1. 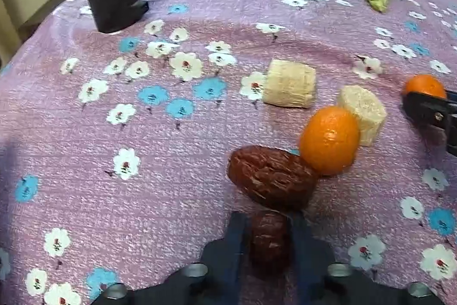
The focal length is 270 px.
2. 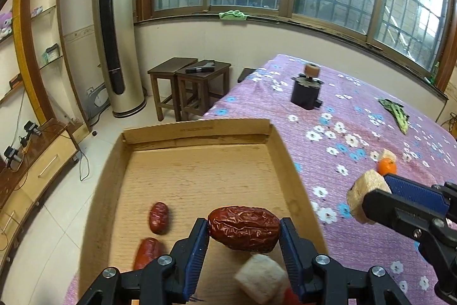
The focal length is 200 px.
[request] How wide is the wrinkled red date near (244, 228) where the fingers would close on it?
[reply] A grasp on the wrinkled red date near (244, 228) requires a jaw opening of about 0.03 m.
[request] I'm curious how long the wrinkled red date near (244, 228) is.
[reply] From one end to the other, the wrinkled red date near (244, 228) is roughly 0.04 m.
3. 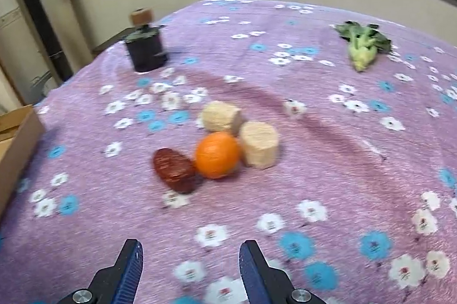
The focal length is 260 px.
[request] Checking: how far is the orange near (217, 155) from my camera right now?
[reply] The picture puts the orange near (217, 155) at a depth of 0.19 m.
